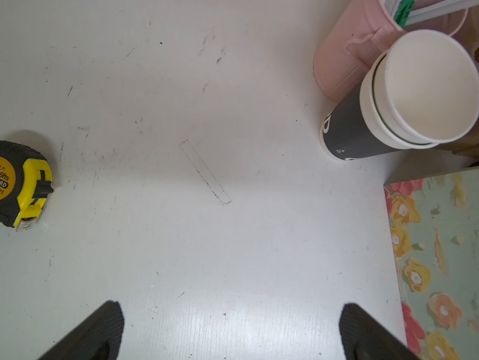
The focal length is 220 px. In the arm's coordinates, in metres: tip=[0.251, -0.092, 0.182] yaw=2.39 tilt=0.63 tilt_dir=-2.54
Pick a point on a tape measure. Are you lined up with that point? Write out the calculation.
Tape measure: pixel (4, 183)
Going straight down, the gripper lands at: (207, 259)
Gap right in the image ≈ -0.197 m
Gap up in the image ≈ 0.076 m
Image right, in the arm's axes = (cos(yaw), sin(yaw)) = (cos(2.39), sin(2.39)) = (-0.731, 0.683)
Image up, in the arm's axes = (-sin(yaw), cos(yaw)) = (-0.683, -0.731)
Move = gap right × image right + gap up × image up = -0.197 × (-0.731, 0.683) + 0.076 × (-0.683, -0.731) = (0.092, -0.190) m
Goal = tip + move = (0.251, -0.092) + (0.092, -0.190) = (0.343, -0.282) m
Length of the move = √(0.092² + (-0.190)²) = 0.211 m
Lined up (within 0.02 m)? 0.211 ≥ 0.02, so no
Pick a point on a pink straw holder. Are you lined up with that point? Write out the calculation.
Pink straw holder: pixel (349, 57)
Going straight down, the gripper lands at: (207, 259)
Gap right in the image ≈ 0.146 m
Gap up in the image ≈ 0.202 m
Image right, in the arm's axes = (cos(yaw), sin(yaw)) = (cos(2.39), sin(2.39)) = (-0.731, 0.683)
Image up, in the arm's axes = (-sin(yaw), cos(yaw)) = (-0.683, -0.731)
Move = gap right × image right + gap up × image up = 0.146 × (-0.731, 0.683) + 0.202 × (-0.683, -0.731) = (-0.245, -0.048) m
Goal = tip + move = (0.251, -0.092) + (-0.245, -0.048) = (0.006, -0.140) m
Length of the move = √((-0.245)² + (-0.048)²) = 0.250 m
Lined up (within 0.02 m)? 0.250 ≥ 0.02, so no
